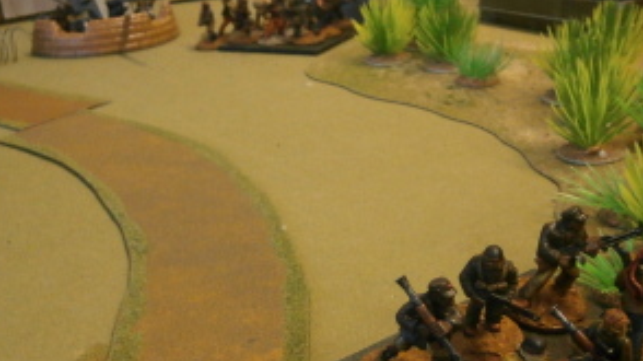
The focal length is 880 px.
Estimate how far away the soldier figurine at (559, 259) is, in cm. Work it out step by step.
Edges: (570, 206), (539, 301)
Physical span: about 2.7 cm
Apparent span = sqrt((570 - 539)^2 + (301 - 206)^2) = 100 px
Distance = focal length * physical span / apparent span = 880 * 2.7 / 100 = 23.8 cm
